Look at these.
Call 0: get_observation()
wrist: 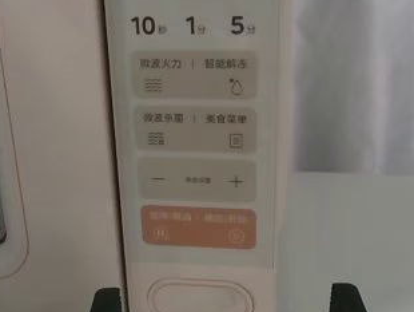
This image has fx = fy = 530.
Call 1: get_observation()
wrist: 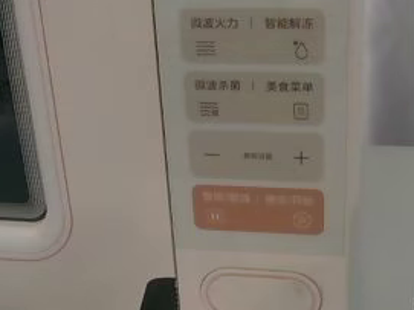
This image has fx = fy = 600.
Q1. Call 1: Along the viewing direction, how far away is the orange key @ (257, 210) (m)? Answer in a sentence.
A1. The depth is 0.267 m.

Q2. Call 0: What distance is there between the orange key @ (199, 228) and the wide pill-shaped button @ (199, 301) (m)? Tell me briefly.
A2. Around 0.046 m, point to point.

